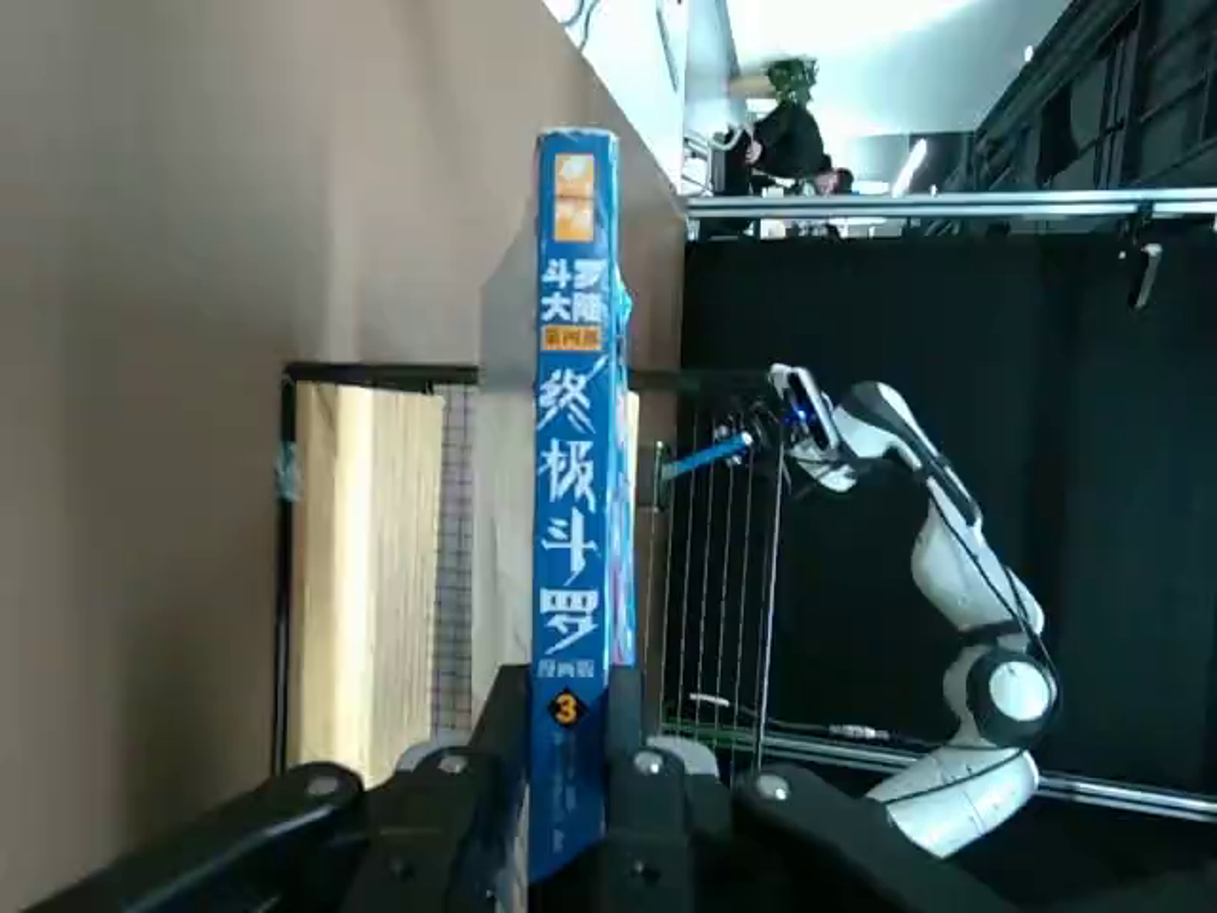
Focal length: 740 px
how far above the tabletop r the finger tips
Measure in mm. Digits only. 216
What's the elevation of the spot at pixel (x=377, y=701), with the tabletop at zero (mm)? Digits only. 15
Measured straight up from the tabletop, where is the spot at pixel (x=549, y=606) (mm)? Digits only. 216
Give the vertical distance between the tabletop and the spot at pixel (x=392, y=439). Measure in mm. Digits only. 16
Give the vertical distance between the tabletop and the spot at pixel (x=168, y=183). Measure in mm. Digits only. 0
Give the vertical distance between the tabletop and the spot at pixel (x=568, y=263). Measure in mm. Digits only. 215
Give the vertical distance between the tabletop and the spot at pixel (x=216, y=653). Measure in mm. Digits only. 0
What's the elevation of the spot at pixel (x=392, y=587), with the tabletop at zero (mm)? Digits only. 16
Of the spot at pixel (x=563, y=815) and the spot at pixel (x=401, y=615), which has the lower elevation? spot at pixel (x=401, y=615)
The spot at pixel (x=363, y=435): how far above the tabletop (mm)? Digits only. 16
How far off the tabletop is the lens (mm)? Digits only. 259
